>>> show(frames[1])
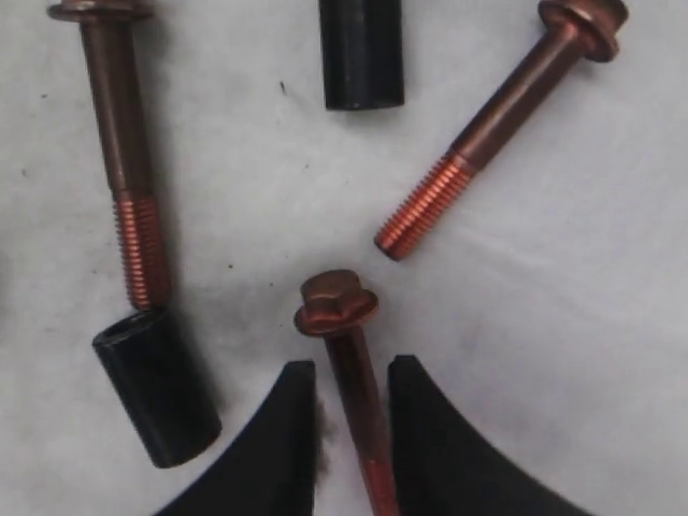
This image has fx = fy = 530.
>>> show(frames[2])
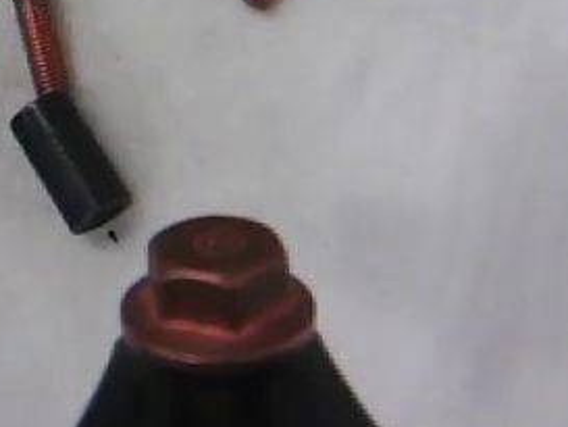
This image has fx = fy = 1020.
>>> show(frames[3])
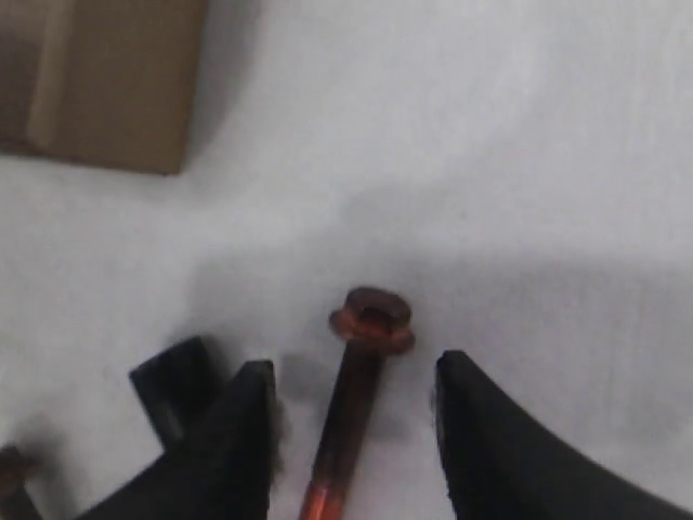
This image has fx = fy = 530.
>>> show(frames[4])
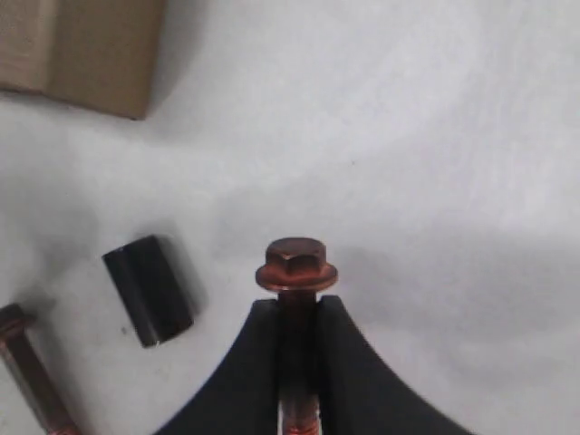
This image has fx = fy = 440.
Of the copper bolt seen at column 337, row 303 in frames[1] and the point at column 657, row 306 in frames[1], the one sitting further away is the point at column 657, row 306 in frames[1].
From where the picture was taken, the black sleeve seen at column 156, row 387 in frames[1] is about 12.6 centimeters away.
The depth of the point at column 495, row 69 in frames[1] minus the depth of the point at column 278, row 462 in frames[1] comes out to 6.0 centimeters.
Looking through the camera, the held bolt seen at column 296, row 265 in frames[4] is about 10.1 centimeters away.
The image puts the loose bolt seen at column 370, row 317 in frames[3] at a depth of 12.7 centimeters.
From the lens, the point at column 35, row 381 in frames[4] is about 16.6 centimeters away.
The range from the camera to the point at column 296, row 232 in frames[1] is 13.7 centimeters.
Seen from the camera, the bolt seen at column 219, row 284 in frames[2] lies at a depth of 10.0 centimeters.
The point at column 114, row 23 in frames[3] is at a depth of 10.0 centimeters.
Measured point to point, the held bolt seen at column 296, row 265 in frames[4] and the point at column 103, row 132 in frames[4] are 11.3 centimeters apart.
